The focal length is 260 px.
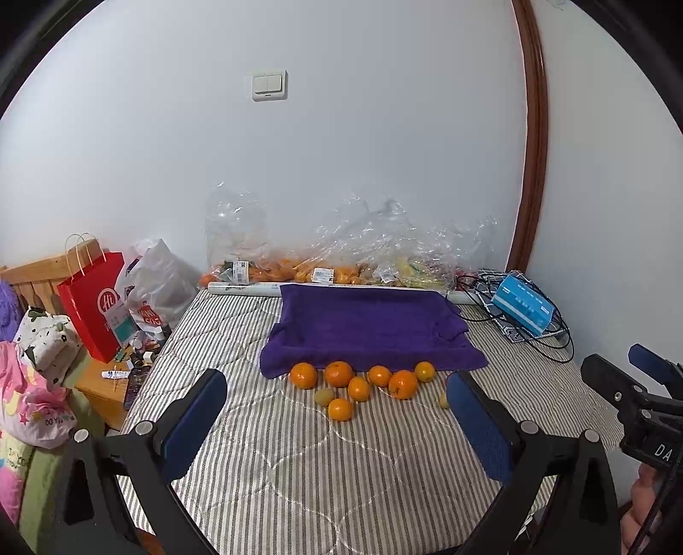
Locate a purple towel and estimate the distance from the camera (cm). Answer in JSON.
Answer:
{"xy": [367, 331], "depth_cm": 50.3}

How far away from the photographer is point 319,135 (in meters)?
0.570

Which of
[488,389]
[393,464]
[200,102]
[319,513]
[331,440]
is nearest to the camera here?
[319,513]

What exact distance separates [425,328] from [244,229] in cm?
43.5

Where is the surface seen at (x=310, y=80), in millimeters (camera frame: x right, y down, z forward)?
(-67, -540, 490)

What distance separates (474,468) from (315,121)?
2.499 feet

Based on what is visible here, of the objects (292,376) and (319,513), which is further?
(292,376)

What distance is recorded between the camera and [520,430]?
0.061m

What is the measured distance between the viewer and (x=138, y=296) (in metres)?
0.546

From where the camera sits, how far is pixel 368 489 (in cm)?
24.4

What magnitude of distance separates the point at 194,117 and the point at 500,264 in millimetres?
1056

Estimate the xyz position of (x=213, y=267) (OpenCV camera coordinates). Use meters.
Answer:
(-0.291, -0.068, 0.566)

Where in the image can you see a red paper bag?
[92, 303]

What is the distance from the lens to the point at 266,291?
593 mm

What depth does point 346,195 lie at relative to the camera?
654 mm

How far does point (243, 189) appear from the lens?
2.040ft

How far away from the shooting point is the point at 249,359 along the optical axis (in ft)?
1.403

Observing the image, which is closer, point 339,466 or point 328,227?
point 339,466

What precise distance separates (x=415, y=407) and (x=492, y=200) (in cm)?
66.6
